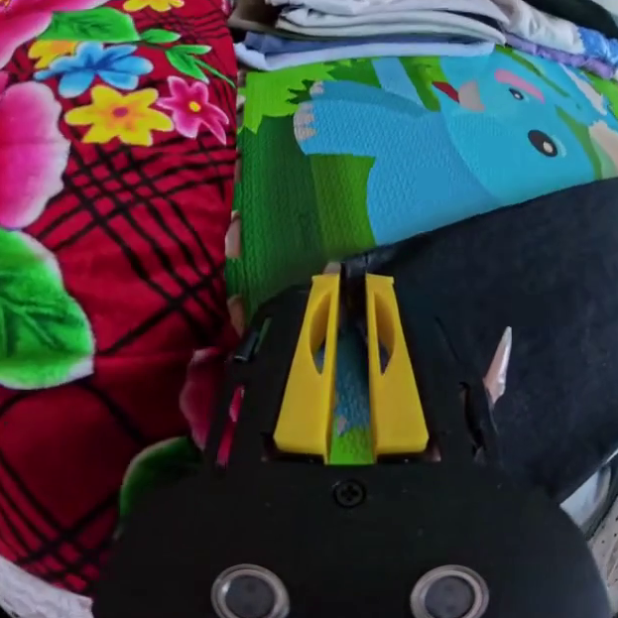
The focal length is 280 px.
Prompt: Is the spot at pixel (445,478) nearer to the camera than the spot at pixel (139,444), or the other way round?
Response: spot at pixel (445,478)

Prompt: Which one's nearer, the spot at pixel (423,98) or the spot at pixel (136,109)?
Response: spot at pixel (136,109)

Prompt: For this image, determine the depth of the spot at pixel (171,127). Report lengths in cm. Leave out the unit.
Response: 19.7

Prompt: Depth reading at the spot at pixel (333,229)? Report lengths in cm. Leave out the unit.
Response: 27.6

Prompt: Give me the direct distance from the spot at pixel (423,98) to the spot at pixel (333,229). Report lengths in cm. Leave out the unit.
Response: 27.0

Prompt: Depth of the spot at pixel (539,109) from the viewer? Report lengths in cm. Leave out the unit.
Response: 29.9

